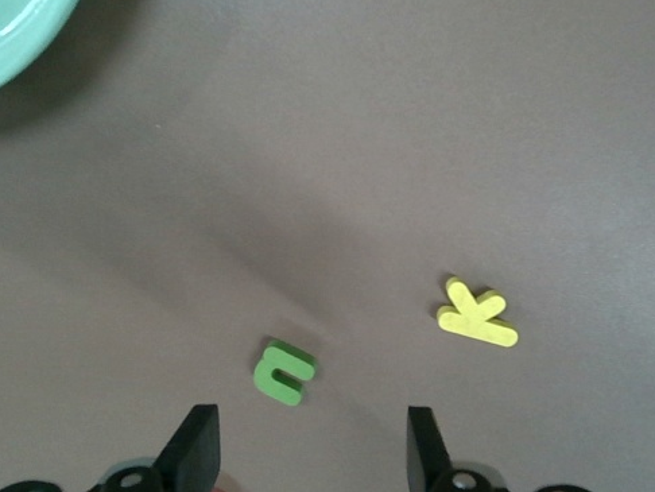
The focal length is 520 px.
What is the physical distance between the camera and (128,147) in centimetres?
22.3

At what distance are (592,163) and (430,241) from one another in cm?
7.0

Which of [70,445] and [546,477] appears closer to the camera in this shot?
[546,477]

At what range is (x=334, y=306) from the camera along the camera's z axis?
0.752 feet

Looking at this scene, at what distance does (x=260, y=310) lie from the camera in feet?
0.767

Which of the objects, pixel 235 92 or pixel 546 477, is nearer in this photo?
pixel 235 92

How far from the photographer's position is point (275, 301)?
0.232 m

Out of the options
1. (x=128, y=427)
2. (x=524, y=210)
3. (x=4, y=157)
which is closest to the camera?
(x=524, y=210)

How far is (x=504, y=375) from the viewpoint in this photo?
227mm

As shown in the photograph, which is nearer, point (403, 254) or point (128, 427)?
point (403, 254)

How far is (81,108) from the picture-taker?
0.222m

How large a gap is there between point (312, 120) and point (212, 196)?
0.175 feet

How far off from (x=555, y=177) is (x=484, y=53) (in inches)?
2.22

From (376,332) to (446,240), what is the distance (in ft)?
0.166

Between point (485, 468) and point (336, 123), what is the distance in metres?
0.170

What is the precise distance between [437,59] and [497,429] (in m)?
0.163

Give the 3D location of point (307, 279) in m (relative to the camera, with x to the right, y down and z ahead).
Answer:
(-0.008, 0.015, 0.228)

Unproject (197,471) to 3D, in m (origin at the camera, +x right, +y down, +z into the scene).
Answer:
(-0.034, 0.060, 0.138)

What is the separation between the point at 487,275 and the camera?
0.218m

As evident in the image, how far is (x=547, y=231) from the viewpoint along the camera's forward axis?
21.1cm

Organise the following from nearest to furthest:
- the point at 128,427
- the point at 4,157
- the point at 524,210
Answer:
1. the point at 524,210
2. the point at 4,157
3. the point at 128,427

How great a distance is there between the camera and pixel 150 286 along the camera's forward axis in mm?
237

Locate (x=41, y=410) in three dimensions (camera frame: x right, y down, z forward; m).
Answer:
(-0.141, 0.081, 0.260)
